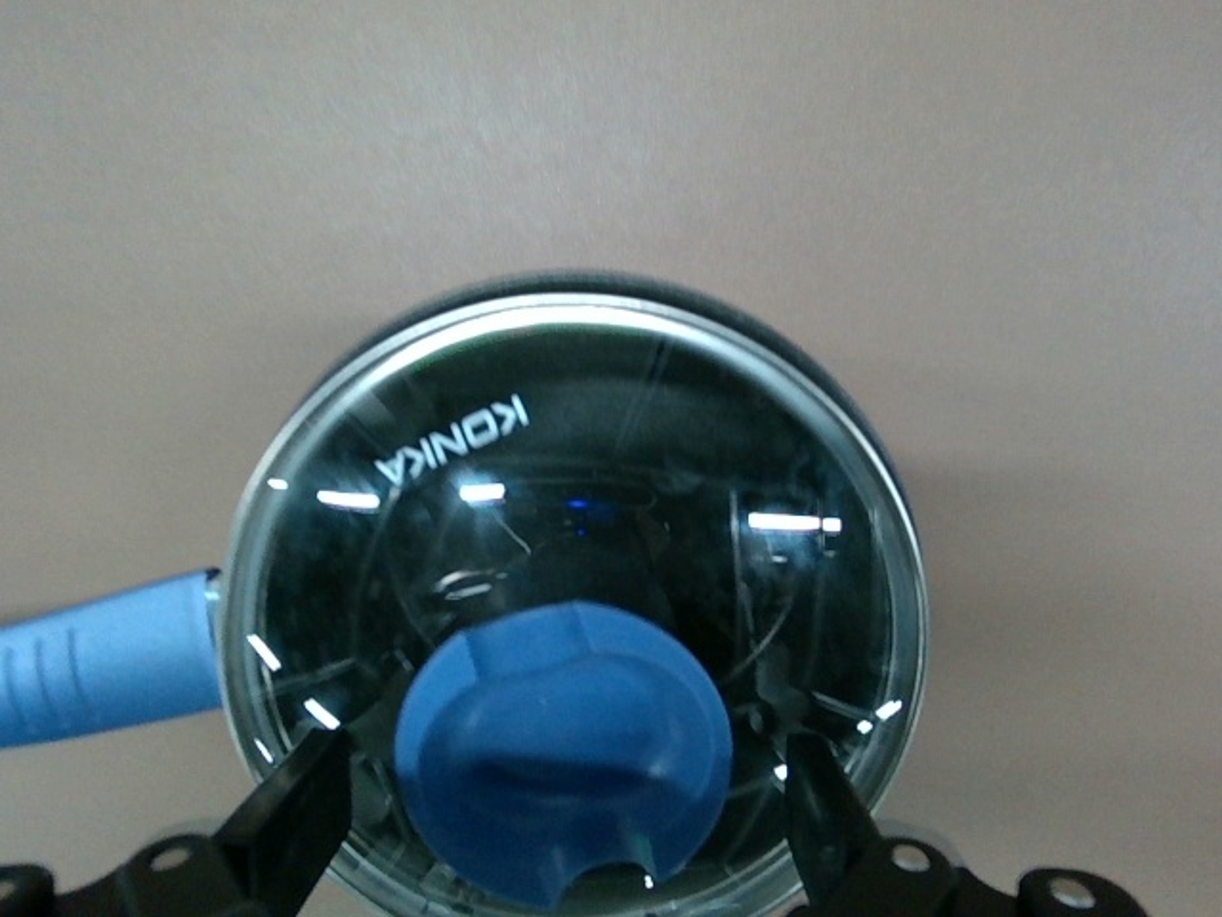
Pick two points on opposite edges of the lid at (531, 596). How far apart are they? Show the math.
True span ≈ 16.2 cm
Edges: (222, 596), (925, 596)
Span in the image = 925 - 222 = 703 px
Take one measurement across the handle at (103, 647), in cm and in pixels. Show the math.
True span ≈ 3.4 cm
Edges: (95, 601), (119, 727)
Span in the image = sqrt((119 - 95)^2 + (727 - 601)^2) = 128 px
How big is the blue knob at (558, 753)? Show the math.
True span ≈ 5.9 cm
Edges: (403, 792), (724, 713)
Span in the image = sqrt((724 - 403)^2 + (792 - 713)^2) = 331 px
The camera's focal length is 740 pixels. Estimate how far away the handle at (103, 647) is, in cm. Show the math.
Depth = focal length * true span / span in the image = 740 * 3.4 / 128 = 19.7 cm
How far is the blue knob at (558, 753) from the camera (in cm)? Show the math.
Depth = focal length * true span / span in the image = 740 * 5.9 / 331 = 13.2 cm
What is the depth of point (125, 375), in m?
0.256
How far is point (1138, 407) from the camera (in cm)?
25.4
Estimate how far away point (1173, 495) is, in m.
0.260
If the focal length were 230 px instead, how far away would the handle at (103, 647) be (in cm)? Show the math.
Depth = focal length * true span / span in the image = 230 * 3.4 / 128 = 6.1 cm
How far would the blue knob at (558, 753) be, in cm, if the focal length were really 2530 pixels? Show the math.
Depth = focal length * true span / span in the image = 2530 * 5.9 / 331 = 45.1 cm
